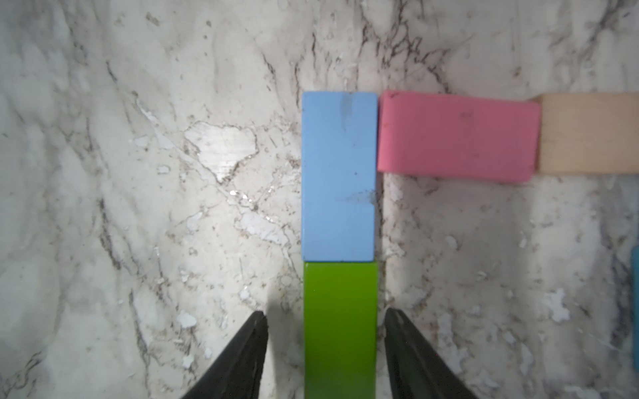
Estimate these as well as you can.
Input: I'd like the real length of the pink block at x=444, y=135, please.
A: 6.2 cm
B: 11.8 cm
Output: A
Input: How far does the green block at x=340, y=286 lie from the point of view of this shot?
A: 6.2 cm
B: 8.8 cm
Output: B
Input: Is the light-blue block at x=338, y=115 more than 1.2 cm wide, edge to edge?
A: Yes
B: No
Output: A
